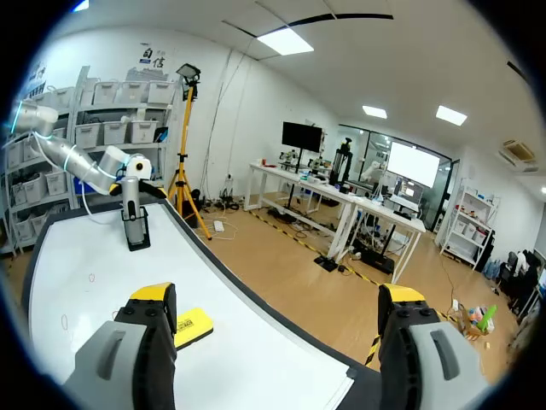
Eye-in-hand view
**Question:** If I'm looking through this camera, how far away is the spot at x=252, y=187?
A: 4.79 meters
B: 3.36 meters
**Answer:** B: 3.36 meters

**Question:** If I drew a straight line from the spot at x=183, y=148 to the spot at x=358, y=186, how long would it be?
A: 1.24 meters
B: 2.57 meters
**Answer:** B: 2.57 meters

**Question:** Who's farther from the camera here, the spot at x=183, y=148 or the spot at x=247, y=205?
A: the spot at x=247, y=205
B: the spot at x=183, y=148
**Answer:** A: the spot at x=247, y=205

**Question:** How far back from the lens is the spot at x=388, y=257?
A: 0.93 meters
B: 2.16 meters
C: 1.42 meters
D: 3.27 meters
**Answer:** B: 2.16 meters

**Question:** At what distance from the camera does the spot at x=300, y=225 appear?
A: 2.68 meters
B: 1.44 meters
**Answer:** A: 2.68 meters

